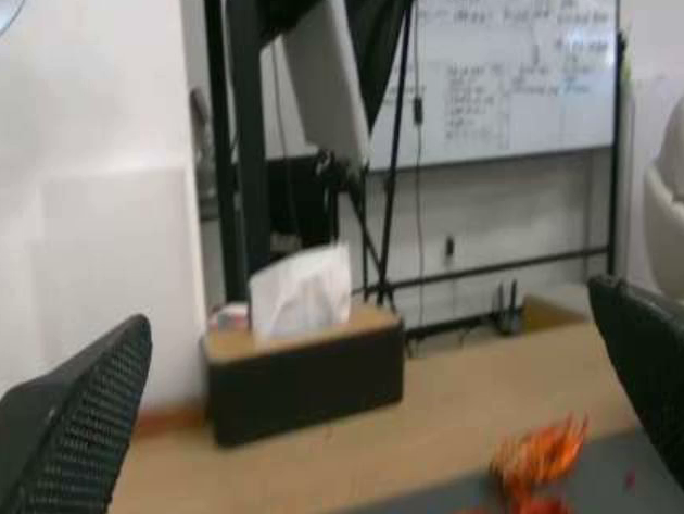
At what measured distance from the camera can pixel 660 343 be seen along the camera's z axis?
9.6cm

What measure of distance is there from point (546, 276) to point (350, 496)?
297.5 centimetres

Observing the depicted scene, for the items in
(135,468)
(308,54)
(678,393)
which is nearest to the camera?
(678,393)

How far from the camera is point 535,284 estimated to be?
3206 millimetres

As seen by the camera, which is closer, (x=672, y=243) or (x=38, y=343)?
(x=38, y=343)

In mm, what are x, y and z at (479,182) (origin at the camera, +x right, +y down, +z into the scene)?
(763, -311, 2990)

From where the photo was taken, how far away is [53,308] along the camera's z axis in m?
0.536

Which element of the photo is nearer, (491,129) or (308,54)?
(308,54)

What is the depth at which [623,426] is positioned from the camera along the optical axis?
587mm

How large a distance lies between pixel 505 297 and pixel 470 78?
104.5 cm

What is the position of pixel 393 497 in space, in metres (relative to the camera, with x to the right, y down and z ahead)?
(0.049, 0.173, 0.507)

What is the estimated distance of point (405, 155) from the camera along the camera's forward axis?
2574 millimetres

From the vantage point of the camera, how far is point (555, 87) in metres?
2.789

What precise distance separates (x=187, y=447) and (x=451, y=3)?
2.310 meters

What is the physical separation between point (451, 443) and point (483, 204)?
2558mm

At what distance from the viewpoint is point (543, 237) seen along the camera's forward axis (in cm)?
320.8

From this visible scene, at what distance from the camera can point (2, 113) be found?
53.4 centimetres

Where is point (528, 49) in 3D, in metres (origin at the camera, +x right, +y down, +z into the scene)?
(0.931, -0.780, 2.695)

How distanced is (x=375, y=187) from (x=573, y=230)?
4.435 feet

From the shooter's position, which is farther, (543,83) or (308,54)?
(543,83)

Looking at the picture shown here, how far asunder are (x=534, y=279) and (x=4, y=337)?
304.3 centimetres

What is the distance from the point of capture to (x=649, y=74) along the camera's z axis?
118.94 inches

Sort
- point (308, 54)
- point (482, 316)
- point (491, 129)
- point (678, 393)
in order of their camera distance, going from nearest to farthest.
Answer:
point (678, 393), point (308, 54), point (491, 129), point (482, 316)
